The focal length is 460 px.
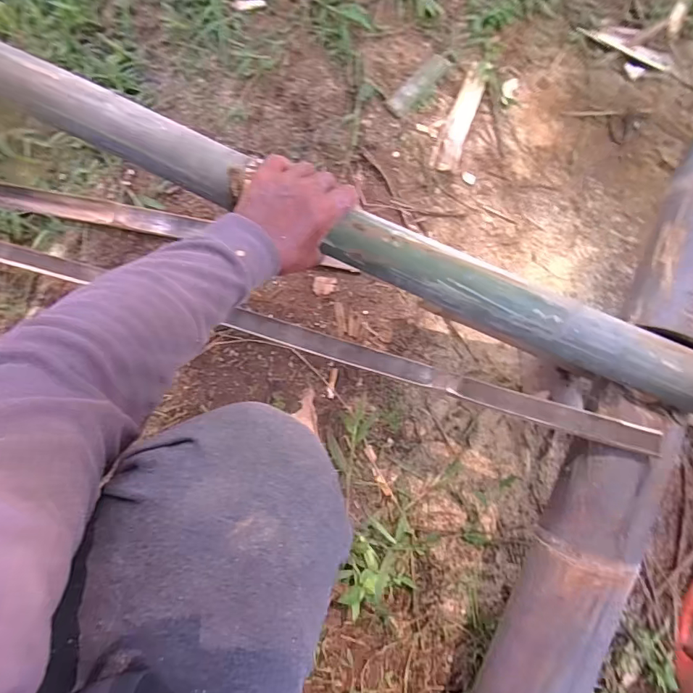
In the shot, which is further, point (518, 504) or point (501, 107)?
point (501, 107)

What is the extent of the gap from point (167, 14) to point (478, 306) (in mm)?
745

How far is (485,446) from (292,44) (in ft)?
2.358

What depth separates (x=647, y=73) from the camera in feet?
2.683

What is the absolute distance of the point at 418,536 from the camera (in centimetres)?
58.7

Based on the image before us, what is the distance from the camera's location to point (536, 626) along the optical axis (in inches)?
18.43

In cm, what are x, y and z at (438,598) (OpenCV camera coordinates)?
(11.5, 31.5, 57.7)

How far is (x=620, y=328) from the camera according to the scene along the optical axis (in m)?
0.451

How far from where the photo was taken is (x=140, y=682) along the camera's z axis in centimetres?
21.1

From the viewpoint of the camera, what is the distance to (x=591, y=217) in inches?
28.95

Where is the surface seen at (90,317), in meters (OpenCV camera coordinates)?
(-0.157, -0.018, 0.282)

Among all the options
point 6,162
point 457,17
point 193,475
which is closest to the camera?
point 193,475

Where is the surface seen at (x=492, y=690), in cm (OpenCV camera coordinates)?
(15.1, 35.4, 47.6)

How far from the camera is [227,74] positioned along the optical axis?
0.757 meters

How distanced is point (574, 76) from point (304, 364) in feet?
2.282

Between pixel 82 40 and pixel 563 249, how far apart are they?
861mm

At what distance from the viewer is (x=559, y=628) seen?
1.497 ft

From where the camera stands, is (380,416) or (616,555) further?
(380,416)

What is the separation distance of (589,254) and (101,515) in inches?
28.88

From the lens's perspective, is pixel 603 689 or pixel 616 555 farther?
pixel 603 689

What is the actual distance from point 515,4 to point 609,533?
0.859 metres

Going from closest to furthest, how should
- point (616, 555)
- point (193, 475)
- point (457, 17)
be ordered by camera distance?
point (193, 475) < point (616, 555) < point (457, 17)

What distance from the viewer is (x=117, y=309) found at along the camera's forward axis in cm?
29.7
